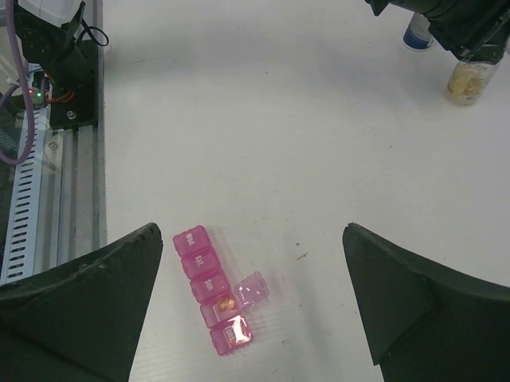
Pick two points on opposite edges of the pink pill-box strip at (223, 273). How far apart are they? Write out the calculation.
Physical span ≈ 13.5 cm
Opposite edges: (204, 227), (250, 340)
Span in pixels = √((250 − 204)² + (340 − 227)²) = 122 px
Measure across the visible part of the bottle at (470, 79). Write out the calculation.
Physical span ≈ 5.2 cm
Opposite edges: (454, 69), (484, 87)
Span in pixels = √((484 − 454)² + (87 − 69)²) = 35 px
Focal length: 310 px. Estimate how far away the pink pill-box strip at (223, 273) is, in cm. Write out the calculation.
Depth = focal length × physical span ÷ span in pixels = 310 × 13.5 ÷ 122 = 34.3 cm
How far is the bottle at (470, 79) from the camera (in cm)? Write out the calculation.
Depth = focal length × physical span ÷ span in pixels = 310 × 5.2 ÷ 35 = 46.1 cm
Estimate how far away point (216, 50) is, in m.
0.56
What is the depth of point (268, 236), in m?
0.39
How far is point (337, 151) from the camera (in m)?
0.45
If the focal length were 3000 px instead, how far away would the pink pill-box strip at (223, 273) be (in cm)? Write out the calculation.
Depth = focal length × physical span ÷ span in pixels = 3000 × 13.5 ÷ 122 = 332.0 cm
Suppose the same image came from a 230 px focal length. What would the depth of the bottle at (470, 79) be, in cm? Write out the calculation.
Depth = focal length × physical span ÷ span in pixels = 230 × 5.2 ÷ 35 = 34.2 cm
